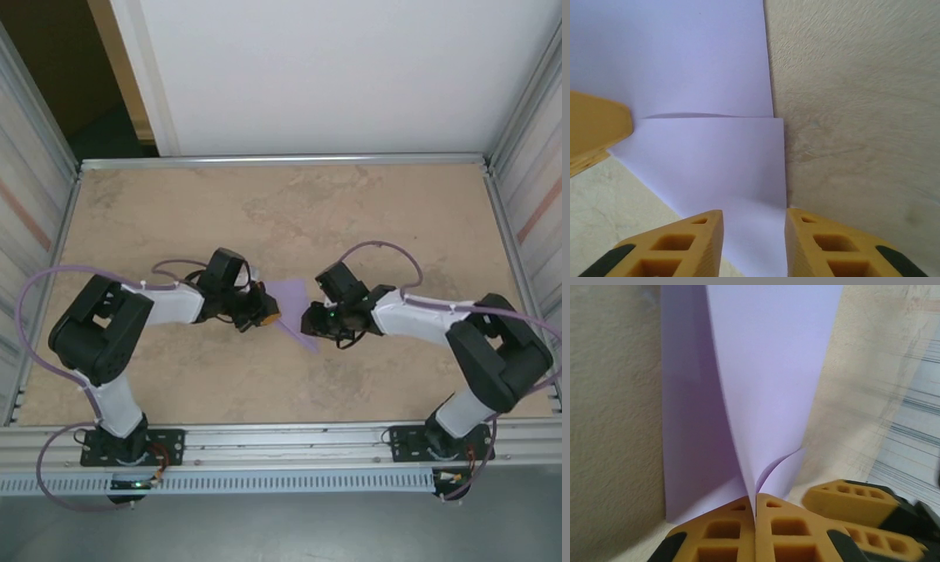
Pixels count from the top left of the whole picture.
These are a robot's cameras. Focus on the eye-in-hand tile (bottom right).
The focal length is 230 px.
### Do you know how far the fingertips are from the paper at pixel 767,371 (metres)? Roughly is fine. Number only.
0.06

